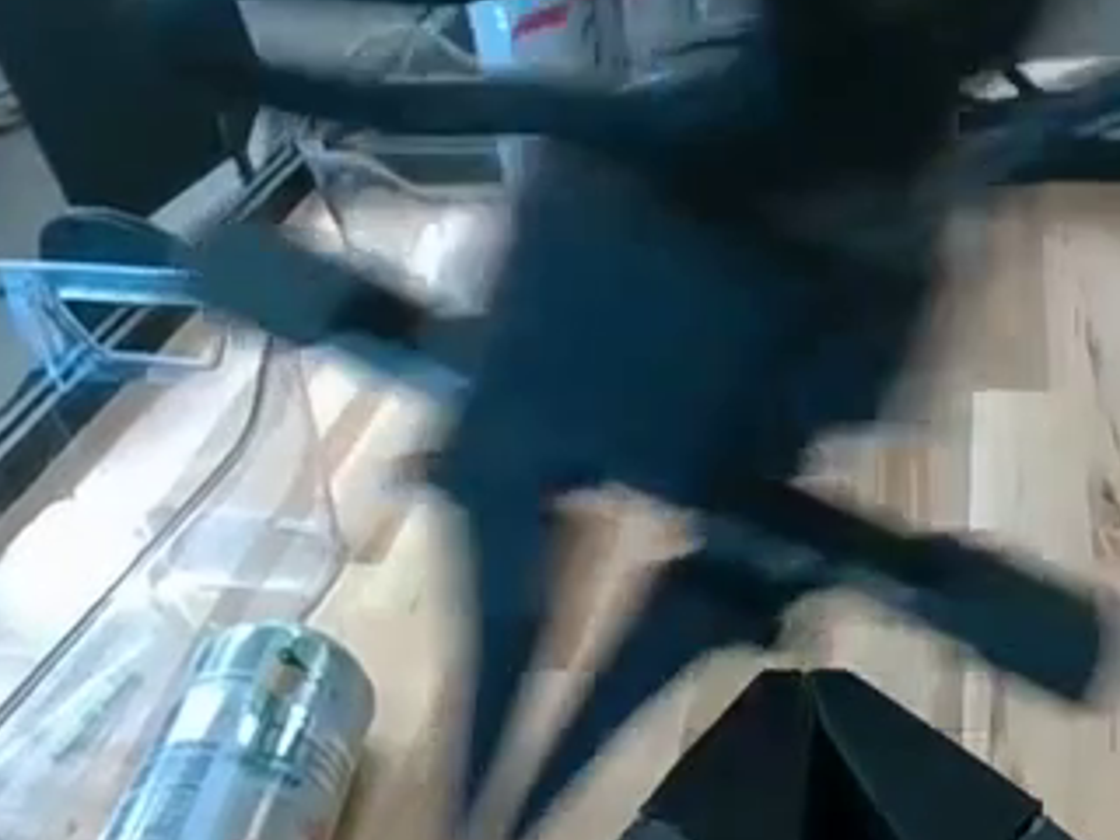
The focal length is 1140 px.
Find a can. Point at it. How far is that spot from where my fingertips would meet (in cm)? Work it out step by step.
Where the fingertips would meet: at (820, 727), depth ≈ 11.0 cm
Can: at (236, 792), depth ≈ 30.2 cm
Ahead = object depth − fingertip depth = 30.2 − 11.0 = 19.2 cm
Right of the fingertips ≈ -13.8 cm
Down from the fingertips ≈ 5.2 cm
Straight-line distance = √(ahead² + right² + down²) = √(19.2² + (-13.8)² + 5.2²) = 24.2 cm
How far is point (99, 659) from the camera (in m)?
0.416
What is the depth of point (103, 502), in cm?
48.8
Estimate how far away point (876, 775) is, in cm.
8.1
